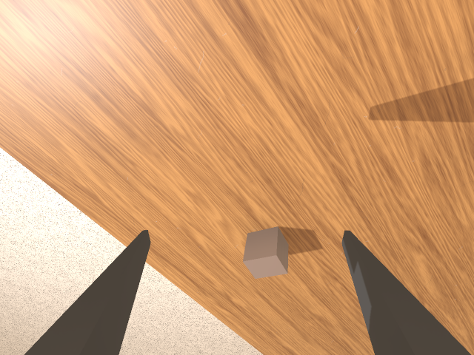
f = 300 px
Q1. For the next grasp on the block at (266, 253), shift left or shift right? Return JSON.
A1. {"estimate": "right"}

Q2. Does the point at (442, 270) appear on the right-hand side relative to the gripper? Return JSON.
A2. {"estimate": true}

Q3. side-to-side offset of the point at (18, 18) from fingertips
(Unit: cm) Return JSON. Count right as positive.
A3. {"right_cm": -18.7}

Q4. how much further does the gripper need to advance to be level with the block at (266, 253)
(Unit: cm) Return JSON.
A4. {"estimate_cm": 10.8}

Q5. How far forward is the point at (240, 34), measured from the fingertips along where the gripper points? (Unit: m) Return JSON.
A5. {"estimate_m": 0.128}

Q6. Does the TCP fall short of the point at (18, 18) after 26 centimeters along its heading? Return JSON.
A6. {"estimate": false}

